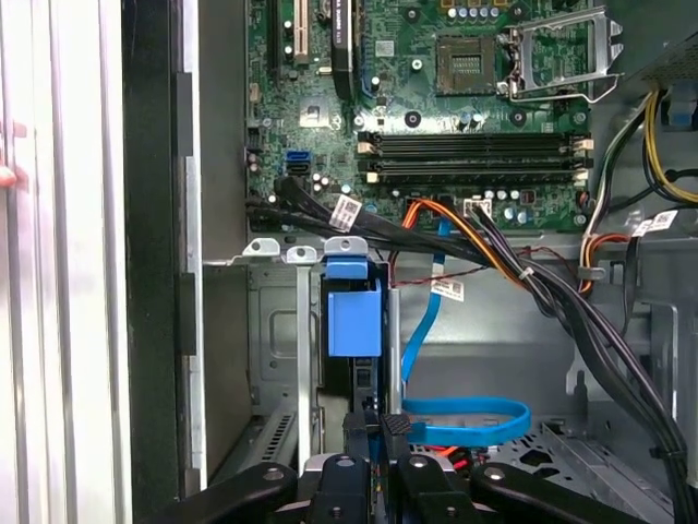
I want the one farther from the camera, the spot at pixel (333,498) or the spot at pixel (50,343).
[a] the spot at pixel (333,498)
[b] the spot at pixel (50,343)
b
What's the distance from my viewpoint to the spot at pixel (316,57)?
[a] 62.2 cm
[b] 87.8 cm
[c] 31.3 cm
[d] 44.1 cm
c
What is the depth value of the spot at pixel (470,264)?
[a] 10.7 cm
[b] 6.6 cm
[c] 28.1 cm
[d] 17.4 cm
c
Between the spot at pixel (292,158) and the spot at pixel (333,498), what's the distance?
[a] 25.5 cm
[b] 12.8 cm
a
Range to the spot at pixel (247,192)?
[a] 31.2 cm
[b] 15.4 cm
[c] 63.1 cm
a
what depth is the spot at pixel (292,158) at
[a] 31.1 cm
[b] 17.3 cm
a
what depth is the spot at pixel (376,337) at
[a] 17.6 cm
[b] 9.2 cm
[c] 33.6 cm
a
